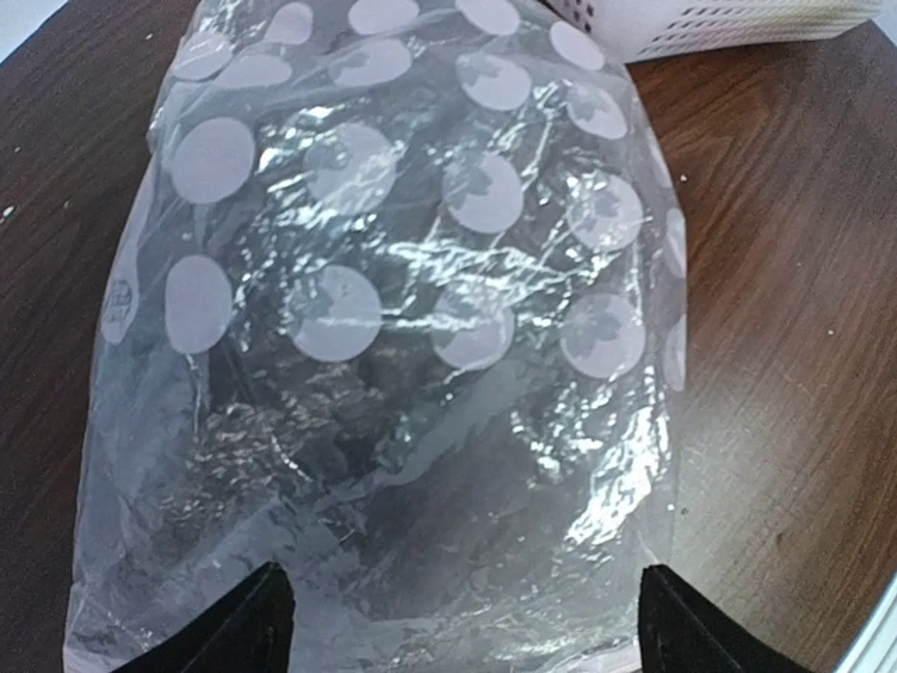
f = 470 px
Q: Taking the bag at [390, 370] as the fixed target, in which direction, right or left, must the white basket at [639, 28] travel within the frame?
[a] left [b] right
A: [a]
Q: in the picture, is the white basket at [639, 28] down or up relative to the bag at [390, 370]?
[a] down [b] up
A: [b]
